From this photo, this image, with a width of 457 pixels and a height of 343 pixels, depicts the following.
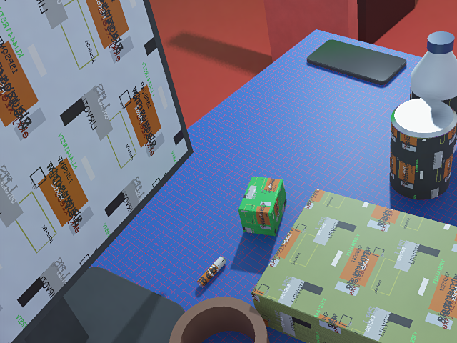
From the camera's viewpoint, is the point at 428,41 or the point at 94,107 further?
the point at 428,41

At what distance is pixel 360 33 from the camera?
2476 mm

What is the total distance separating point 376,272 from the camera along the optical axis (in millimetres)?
565

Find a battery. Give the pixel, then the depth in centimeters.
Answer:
(211,271), 66.6 centimeters

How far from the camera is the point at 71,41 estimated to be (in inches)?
19.21

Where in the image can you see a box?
(263, 206)

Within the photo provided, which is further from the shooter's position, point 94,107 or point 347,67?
point 347,67

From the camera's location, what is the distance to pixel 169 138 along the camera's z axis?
643 mm

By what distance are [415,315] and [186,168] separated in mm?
412

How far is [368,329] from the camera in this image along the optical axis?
0.520 meters

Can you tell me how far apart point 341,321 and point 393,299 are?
56mm

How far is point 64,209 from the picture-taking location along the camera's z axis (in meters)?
0.532

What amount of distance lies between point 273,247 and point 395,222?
156mm

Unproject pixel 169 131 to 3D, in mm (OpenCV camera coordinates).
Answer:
(-68, -46, 640)

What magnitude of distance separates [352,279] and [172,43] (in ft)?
8.131

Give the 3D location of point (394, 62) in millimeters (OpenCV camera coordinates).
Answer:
(275, -180, 918)

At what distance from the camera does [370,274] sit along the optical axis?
56.4 centimetres

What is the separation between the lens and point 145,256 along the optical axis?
28.13 inches

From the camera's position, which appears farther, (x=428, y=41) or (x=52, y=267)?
(x=428, y=41)
